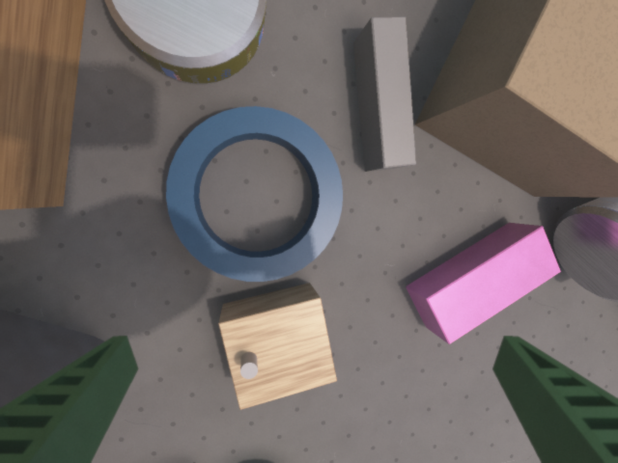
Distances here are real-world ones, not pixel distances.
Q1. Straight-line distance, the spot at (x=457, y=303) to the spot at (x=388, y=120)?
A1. 13 centimetres

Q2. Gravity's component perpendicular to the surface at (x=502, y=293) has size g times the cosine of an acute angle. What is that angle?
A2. 0 deg

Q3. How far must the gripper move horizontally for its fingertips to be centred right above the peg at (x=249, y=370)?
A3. 6 centimetres

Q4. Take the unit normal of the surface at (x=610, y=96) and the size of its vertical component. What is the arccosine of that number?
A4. 0 deg

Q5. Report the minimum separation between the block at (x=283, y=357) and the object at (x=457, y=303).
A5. 7 centimetres

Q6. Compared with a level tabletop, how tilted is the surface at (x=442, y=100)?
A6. 90 deg

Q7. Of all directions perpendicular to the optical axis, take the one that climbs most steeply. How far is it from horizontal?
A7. 12 deg

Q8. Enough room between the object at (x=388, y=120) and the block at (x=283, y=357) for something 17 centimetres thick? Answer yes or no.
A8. No

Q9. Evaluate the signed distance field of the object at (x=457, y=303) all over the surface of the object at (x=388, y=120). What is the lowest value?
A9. 8 centimetres

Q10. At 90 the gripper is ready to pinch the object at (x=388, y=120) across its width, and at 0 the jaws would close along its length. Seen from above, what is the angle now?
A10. 84 deg

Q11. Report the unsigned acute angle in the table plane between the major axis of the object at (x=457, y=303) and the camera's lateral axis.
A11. 29 deg

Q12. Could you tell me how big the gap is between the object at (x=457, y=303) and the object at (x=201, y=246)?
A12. 8 centimetres

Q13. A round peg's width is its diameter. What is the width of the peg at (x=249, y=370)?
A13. 1 centimetre

